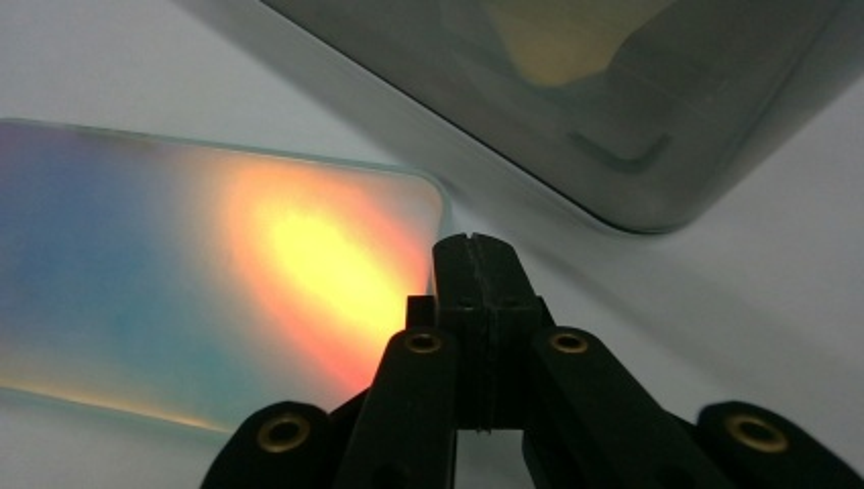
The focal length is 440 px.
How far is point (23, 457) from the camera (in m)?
0.10
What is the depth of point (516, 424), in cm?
7.3
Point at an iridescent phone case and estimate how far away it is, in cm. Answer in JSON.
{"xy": [214, 267], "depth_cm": 11.8}
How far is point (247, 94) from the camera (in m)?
0.14
